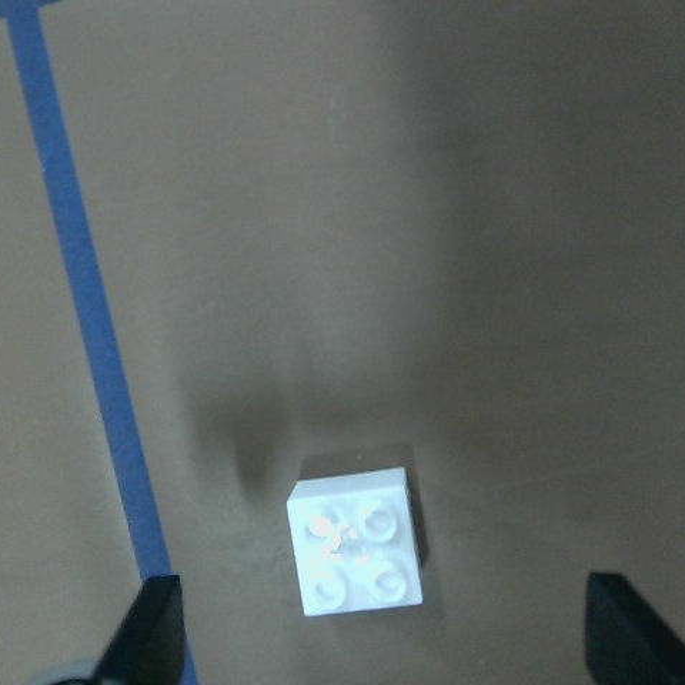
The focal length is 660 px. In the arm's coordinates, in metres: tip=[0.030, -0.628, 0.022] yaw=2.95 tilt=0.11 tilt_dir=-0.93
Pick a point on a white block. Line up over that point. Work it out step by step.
White block: pixel (353, 534)
Spot straight below the gripper: (388, 560)
Gap right in the picture ≈ -0.010 m
Gap up in the picture ≈ 0.007 m
Picture right, in the arm's axes = (cos(yaw), sin(yaw)) = (cos(2.95), sin(2.95)) = (-0.982, 0.190)
Picture up, in the arm's axes = (-sin(yaw), cos(yaw)) = (-0.190, -0.982)
Move = gap right × picture right + gap up × picture up = -0.010 × (-0.982, 0.190) + 0.007 × (-0.190, -0.982) = (0.008, -0.009) m
Target = tip + move = (0.030, -0.628) + (0.008, -0.009) = (0.038, -0.637) m
Distance to move = √(0.008² + (-0.009)²) = 0.012 m
Lined up to begin with (within 0.02 m)? 0.012 < 0.02, so yes
